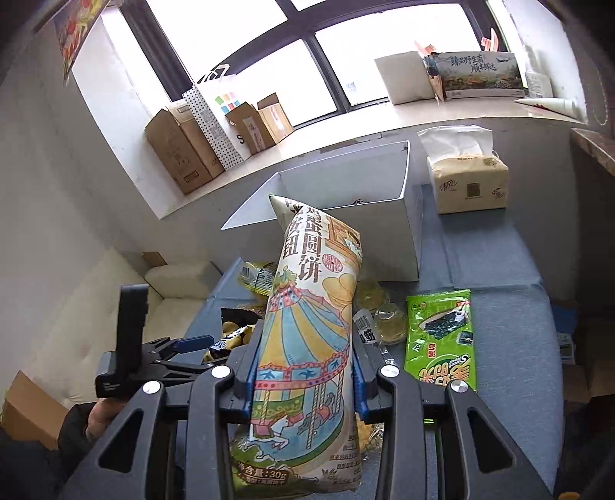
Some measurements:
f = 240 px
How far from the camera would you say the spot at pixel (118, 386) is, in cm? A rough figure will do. 14 cm
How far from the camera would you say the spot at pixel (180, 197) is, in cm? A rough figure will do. 97 cm
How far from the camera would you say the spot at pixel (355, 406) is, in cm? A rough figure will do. 8 cm
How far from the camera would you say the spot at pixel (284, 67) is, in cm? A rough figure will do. 77 cm
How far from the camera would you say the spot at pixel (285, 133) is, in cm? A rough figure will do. 88 cm
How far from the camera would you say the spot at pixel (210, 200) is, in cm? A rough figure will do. 70 cm
